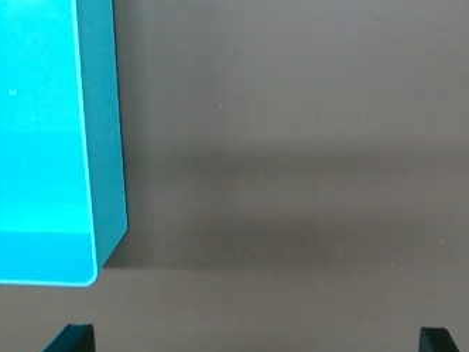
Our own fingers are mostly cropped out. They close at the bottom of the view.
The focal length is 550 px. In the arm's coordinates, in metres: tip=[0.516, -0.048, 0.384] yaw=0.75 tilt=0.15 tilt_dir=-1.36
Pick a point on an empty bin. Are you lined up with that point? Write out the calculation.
Empty bin: at (106, 109)
Where the gripper would land: (313, 107)
Offset right in the image ≈ -0.191 m
Offset up in the image ≈ 0.007 m
Image right, in the arm's axes = (cos(yaw), sin(yaw)) = (cos(0.75), sin(0.75)) = (0.732, 0.682)
Image up, in the arm's axes = (-sin(yaw), cos(yaw)) = (-0.682, 0.732)
Move = offset right * image right + offset up * image up = -0.191 * (0.732, 0.682) + 0.007 * (-0.682, 0.732) = (-0.145, -0.125) m
Goal = tip + move = (0.516, -0.048) + (-0.145, -0.125) = (0.371, -0.173) m
Distance to move = sqrt((-0.145)^2 + (-0.125)^2) = 0.191 m
Lined up (within 0.02 m)? 0.191 >= 0.02, so no
